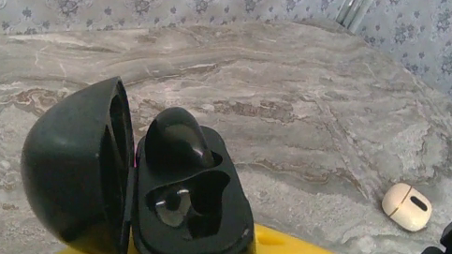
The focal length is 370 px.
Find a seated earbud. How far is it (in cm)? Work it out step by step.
Position in the image: (174, 141)
Edges: (145, 141), (203, 136)
Apparent span = sqrt((203 - 145)^2 + (141 - 136)^2) = 58 px
True span: about 1.3 cm
Distance from the camera = focal length * true span / apparent span = 370 * 1.3 / 58 = 8.3 cm
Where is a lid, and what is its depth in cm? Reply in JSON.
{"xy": [79, 147], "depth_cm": 5.5}
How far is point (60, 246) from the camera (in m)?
0.278
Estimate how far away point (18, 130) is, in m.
0.353
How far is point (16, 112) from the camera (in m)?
0.371
